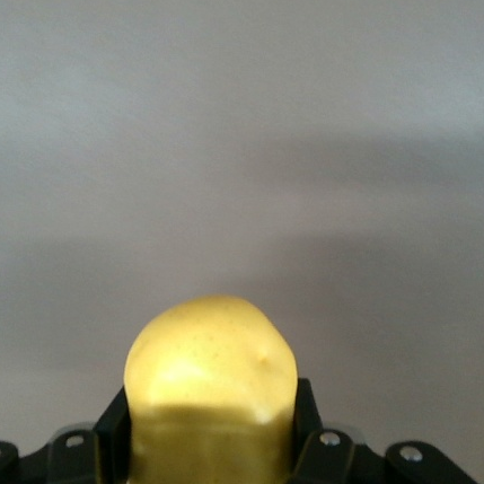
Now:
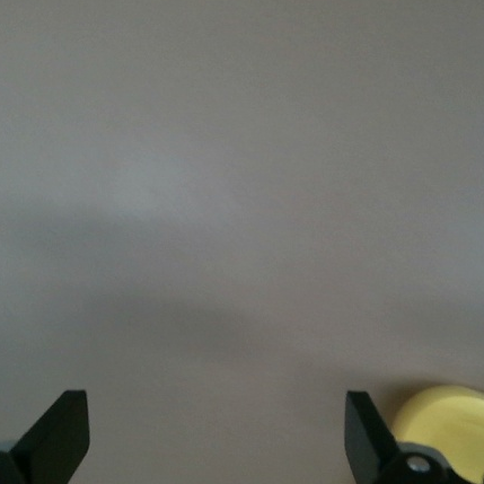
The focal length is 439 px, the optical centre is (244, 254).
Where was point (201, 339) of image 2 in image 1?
[365, 244]
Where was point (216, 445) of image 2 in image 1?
[398, 350]
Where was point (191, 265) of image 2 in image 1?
[339, 162]
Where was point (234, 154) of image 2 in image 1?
[375, 4]
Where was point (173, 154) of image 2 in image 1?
[289, 18]
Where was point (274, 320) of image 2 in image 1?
[449, 202]
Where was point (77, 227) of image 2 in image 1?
[169, 147]
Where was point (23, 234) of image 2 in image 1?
[88, 173]
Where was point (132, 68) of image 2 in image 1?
out of view
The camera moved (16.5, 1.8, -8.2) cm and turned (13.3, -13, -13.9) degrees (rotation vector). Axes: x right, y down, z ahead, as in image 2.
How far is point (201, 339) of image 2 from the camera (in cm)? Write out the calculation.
In image 1: (365, 244)
Lens distortion: small
Corrected for the turn = (365, 244) rotated by (-13.3, 13, 13.9) degrees = (472, 398)
Disparity in x = 472 - 201 = 271 px
Pixels from centre = 472 - 244 = 228 px
Depth = (focal length * move right - pixels from centre * move ahead) / disparity = (439 * 16.5 - 228 * (-8.2)) / 271 = (7243.5 - (-1869.6)) / 271 = 9113.1 / 271 = 33.6 cm
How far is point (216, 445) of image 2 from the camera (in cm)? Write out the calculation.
In image 1: (398, 350)
Lens distortion: small
Corrected for the turn = (398, 350) rotated by (-13.3, 13, 13.9) degrees = (495, 540)
Disparity in x = 495 - 216 = 279 px
Pixels from centre = 495 - 244 = 251 px
Depth = (focal length * move right - pixels from centre * move ahead) / disparity = (439 * 16.5 - 251 * (-8.2)) / 279 = (7243.5 - (-2058.2)) / 279 = 9301.7 / 279 = 33.3 cm
